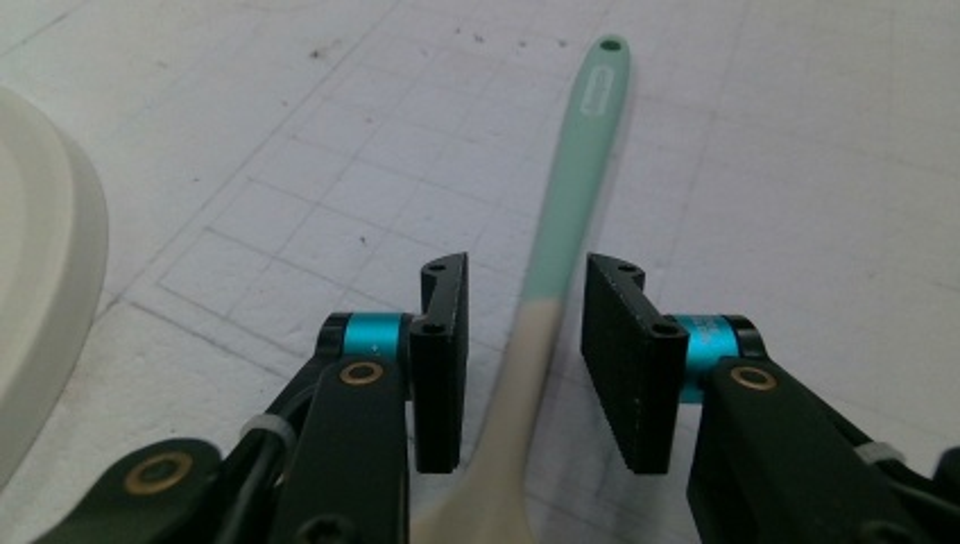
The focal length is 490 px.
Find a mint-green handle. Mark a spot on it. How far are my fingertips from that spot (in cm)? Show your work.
Where the fingertips would meet: at (522, 304), depth ~ 11.4 cm
Mint-green handle: at (587, 130), depth ~ 14.8 cm
Ahead = object depth - fingertip depth = 14.8 - 11.4 = 3.4 cm
Right of the fingertips ~ 2.3 cm
Down from the fingertips ~ -5.0 cm
Distance = sqrt(ahead**2 + right**2 + down**2) = sqrt(3.4**2 + 2.3**2 + (-5.0)**2) = 6.5 cm
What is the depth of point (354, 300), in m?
0.122
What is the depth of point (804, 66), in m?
0.165
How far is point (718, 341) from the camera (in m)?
0.076
